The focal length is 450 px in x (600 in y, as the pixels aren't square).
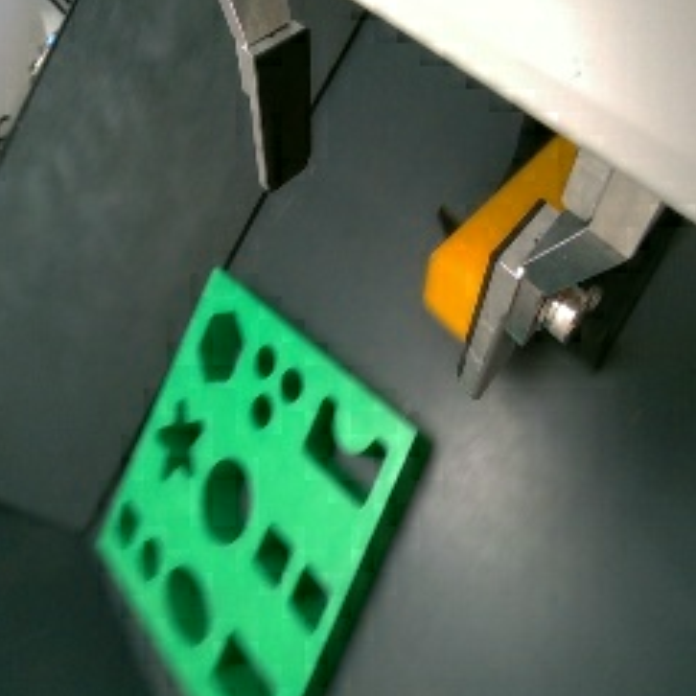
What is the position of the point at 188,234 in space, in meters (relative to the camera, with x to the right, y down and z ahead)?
(-0.165, -0.088, 0.462)

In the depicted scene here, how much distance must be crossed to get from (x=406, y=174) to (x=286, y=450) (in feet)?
0.704

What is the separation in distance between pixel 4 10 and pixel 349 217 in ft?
2.302

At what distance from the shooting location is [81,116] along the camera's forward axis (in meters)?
0.415

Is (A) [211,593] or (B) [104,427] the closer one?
(A) [211,593]

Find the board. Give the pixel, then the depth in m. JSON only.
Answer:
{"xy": [257, 507], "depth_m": 0.359}

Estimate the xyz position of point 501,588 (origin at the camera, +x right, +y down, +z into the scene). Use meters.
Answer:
(0.110, 0.129, 0.321)

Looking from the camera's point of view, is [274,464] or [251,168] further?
[251,168]

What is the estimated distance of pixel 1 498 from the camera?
1.544 ft

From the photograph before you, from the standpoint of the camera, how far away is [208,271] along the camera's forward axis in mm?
475

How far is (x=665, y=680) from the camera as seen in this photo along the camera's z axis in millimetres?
276

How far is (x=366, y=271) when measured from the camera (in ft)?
1.350

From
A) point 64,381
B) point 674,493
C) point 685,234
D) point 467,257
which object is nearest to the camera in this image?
point 467,257

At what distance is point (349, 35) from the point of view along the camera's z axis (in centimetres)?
45.8

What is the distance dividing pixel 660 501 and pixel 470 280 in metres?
0.175

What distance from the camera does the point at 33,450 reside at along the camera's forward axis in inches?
18.43

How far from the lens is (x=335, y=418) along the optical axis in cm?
37.6

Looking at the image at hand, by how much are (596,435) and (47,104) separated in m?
0.507
